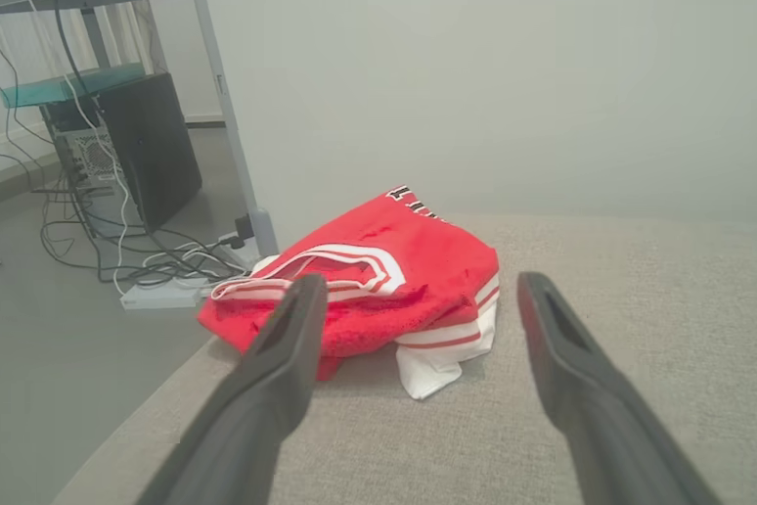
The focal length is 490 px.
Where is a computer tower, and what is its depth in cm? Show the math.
Pixel: (141, 122)
Endpoints: (105, 89), (148, 230)
Apparent span = √((148 − 105)² + (230 − 89)²) = 147 px
Physical span ≈ 43.2 cm
Distance from the camera = focal length × physical span ÷ apparent span = 490 × 43.2 ÷ 147 = 144.0 cm
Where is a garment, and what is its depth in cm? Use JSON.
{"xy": [432, 294], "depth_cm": 27.4}
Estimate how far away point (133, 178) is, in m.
1.453
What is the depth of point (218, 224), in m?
1.618
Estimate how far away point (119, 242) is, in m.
1.495
